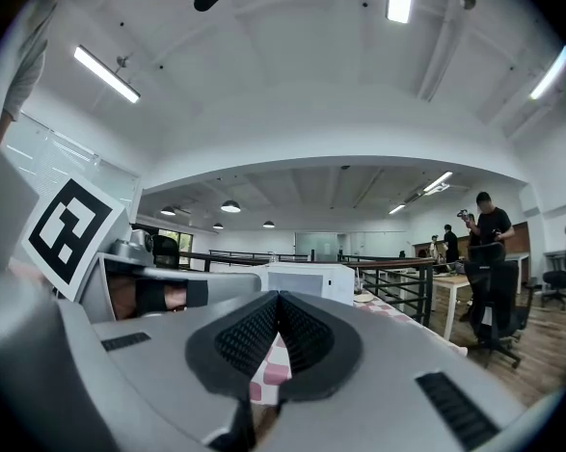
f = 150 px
1. Say how much deeper the point at (351, 172) sits than the point at (176, 101). [feet]
5.6 feet farther.
2. Does the microwave seen at (305, 280) or the point at (368, 164) sit farther from the camera?
The point at (368, 164) is the more distant one.
3. distance from camera to the point at (290, 267)? [feet]
Approximately 2.3 feet.
